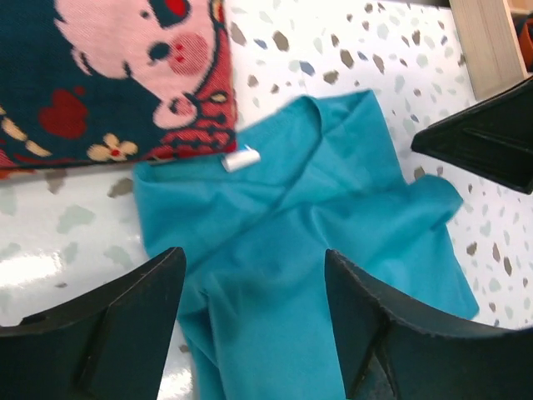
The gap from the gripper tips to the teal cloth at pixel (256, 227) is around 7.8 centimetres.
